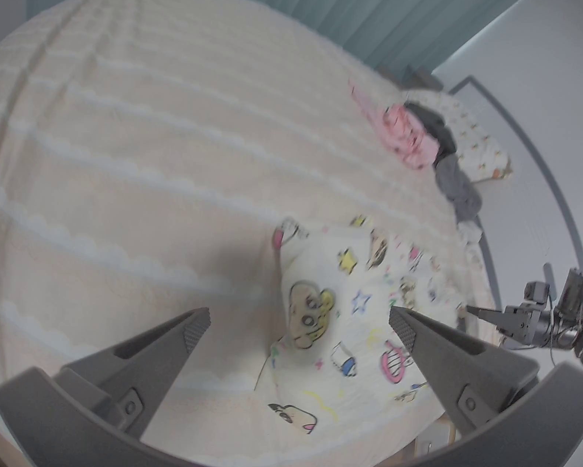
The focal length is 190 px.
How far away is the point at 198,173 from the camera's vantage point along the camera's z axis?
171mm

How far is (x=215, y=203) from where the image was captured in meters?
0.170

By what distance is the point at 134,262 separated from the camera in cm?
12.1

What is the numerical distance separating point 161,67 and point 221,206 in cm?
24.0

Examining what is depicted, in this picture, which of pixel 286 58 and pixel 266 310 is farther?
pixel 286 58

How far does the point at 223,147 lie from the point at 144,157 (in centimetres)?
8.3

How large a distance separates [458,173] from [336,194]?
25.10 inches

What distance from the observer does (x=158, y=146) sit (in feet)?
0.515

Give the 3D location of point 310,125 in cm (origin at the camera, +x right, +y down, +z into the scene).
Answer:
(3.0, -17.6, 28.3)

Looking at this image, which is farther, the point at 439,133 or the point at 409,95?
the point at 409,95

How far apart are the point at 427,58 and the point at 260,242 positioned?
6.143ft

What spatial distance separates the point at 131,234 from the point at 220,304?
8.9cm

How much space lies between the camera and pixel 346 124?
1.129 ft

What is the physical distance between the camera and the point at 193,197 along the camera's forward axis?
161 millimetres

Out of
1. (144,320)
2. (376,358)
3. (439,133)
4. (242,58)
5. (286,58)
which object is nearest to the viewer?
(144,320)

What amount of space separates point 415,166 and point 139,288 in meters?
0.600

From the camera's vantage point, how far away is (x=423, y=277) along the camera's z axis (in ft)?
0.784

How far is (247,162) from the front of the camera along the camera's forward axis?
7.92 inches

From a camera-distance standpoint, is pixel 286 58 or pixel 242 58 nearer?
pixel 242 58

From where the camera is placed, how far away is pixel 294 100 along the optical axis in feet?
0.954

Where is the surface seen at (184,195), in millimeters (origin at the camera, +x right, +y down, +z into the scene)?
(-97, -33, 158)

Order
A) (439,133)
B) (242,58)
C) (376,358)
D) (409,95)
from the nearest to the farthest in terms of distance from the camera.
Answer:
(376,358) < (242,58) < (439,133) < (409,95)

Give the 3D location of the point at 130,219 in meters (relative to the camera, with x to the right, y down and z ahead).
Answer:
(-0.129, -0.009, 0.127)
